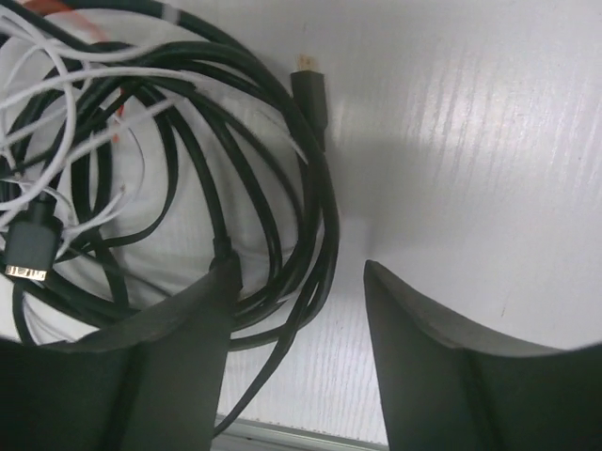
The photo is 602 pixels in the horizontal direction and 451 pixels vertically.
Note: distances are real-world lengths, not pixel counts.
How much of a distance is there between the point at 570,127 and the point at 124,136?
0.575 feet

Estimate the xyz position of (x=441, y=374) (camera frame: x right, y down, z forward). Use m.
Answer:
(0.026, 0.027, 0.067)

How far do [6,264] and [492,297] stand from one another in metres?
0.19

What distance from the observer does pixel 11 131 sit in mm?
151

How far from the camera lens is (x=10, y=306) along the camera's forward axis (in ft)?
0.68

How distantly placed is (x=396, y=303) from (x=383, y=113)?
7.4cm

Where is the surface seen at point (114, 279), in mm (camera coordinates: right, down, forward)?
(-91, 24, 177)

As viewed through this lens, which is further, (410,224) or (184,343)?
(410,224)

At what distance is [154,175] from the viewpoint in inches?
6.41

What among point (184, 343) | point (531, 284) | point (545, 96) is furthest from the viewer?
point (531, 284)

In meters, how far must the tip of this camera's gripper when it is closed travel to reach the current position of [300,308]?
0.02

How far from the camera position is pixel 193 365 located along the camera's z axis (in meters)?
0.09

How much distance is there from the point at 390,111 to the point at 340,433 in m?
0.16

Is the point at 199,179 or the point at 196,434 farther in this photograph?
the point at 199,179

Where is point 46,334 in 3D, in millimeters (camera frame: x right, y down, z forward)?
(-146, 60, 208)

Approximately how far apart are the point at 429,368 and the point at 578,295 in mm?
114

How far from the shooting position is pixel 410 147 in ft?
0.46

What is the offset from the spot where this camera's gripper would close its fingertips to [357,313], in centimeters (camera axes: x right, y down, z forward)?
(2.7, 2.0, 1.8)

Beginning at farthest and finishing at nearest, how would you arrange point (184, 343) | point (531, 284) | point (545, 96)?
point (531, 284), point (545, 96), point (184, 343)

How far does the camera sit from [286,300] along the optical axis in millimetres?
166

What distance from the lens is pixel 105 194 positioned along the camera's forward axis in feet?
0.54

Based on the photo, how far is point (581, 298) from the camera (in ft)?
0.48

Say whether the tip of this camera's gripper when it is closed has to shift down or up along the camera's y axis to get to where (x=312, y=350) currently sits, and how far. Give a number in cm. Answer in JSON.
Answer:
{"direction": "down", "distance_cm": 4.1}

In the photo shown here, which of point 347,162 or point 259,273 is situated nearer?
point 347,162

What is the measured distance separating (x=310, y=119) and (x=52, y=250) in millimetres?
110

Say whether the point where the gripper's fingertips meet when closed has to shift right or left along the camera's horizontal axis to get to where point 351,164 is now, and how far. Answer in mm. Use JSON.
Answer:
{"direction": "right", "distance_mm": 21}

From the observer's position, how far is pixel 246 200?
15.9 cm
